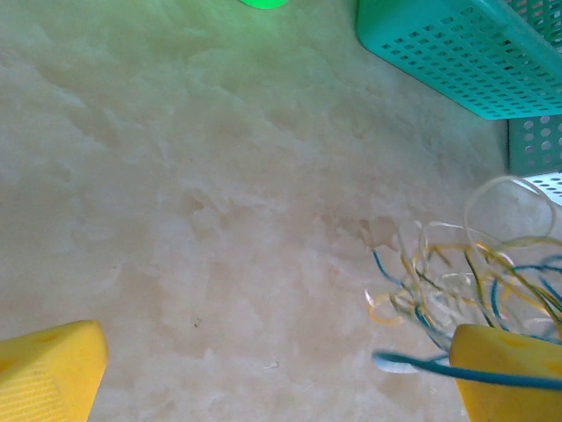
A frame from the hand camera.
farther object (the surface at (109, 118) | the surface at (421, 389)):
surface at (421, 389)
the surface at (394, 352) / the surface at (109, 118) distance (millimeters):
253
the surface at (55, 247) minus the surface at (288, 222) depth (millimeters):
-67
